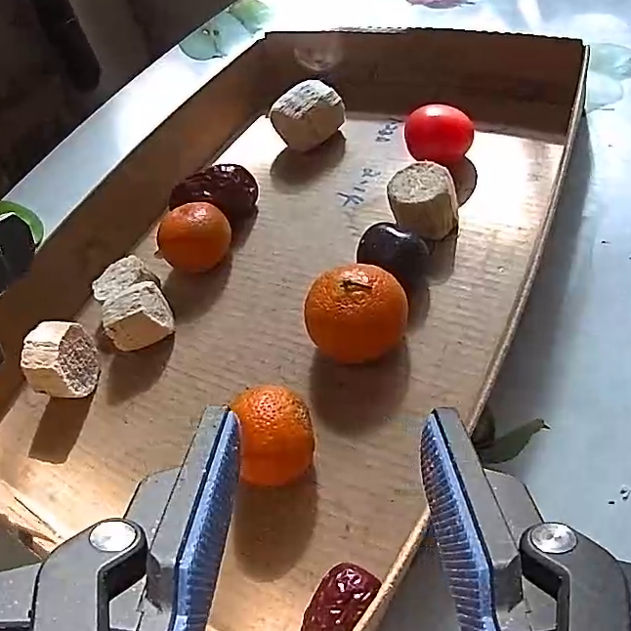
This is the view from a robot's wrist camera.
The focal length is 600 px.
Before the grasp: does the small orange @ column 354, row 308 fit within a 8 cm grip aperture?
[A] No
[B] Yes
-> B
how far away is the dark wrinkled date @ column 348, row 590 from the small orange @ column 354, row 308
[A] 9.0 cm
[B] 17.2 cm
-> A
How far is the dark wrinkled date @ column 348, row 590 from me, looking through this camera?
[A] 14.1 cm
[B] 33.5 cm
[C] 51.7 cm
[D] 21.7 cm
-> A
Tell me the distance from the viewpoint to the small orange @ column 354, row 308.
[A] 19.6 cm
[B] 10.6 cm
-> A
